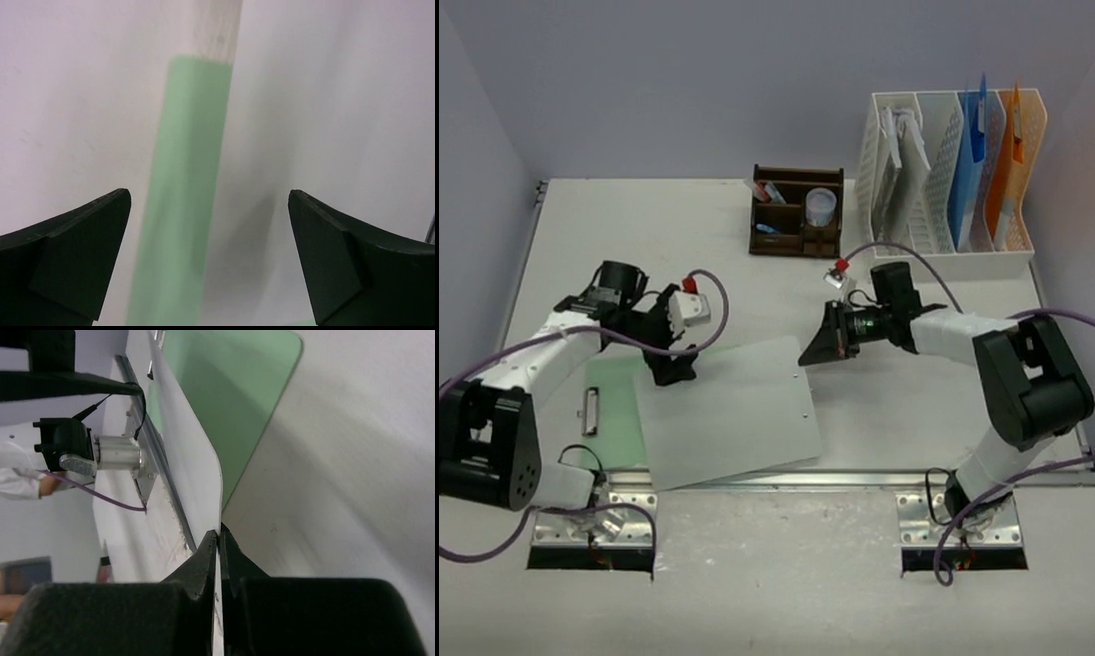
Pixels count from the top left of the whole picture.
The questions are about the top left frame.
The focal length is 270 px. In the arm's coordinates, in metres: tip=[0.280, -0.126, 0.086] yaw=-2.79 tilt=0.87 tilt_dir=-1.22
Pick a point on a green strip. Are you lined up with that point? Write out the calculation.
Green strip: pixel (184, 170)
Going straight down, the gripper lands at: (213, 183)
Gap right in the picture: about -0.027 m
Gap up in the picture: about 0.012 m
Picture right, in the arm's axes = (cos(yaw), sin(yaw)) = (cos(-2.79), sin(-2.79)) = (-0.939, -0.344)
Picture up, in the arm's axes = (-sin(yaw), cos(yaw)) = (0.344, -0.939)
Move = gap right * picture right + gap up * picture up = -0.027 * (-0.939, -0.344) + 0.012 * (0.344, -0.939) = (0.029, -0.002) m
Target = tip + move = (0.280, -0.126) + (0.029, -0.002) = (0.309, -0.128) m
Distance to move = sqrt(0.029^2 + (-0.002)^2) = 0.029 m
Lined up (within 0.02 m)? 0.029 >= 0.02, so no
